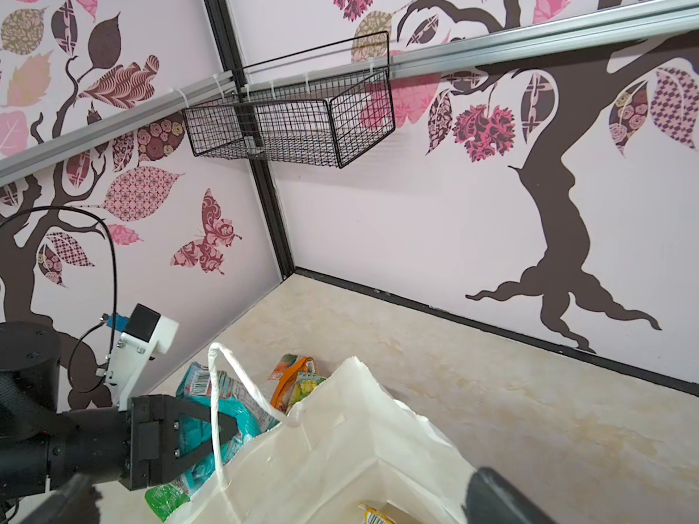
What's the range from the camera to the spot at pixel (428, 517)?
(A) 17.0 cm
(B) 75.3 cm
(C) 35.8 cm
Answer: C
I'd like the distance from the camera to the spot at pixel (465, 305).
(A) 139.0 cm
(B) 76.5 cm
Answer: B
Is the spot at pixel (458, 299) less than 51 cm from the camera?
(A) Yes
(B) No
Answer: B
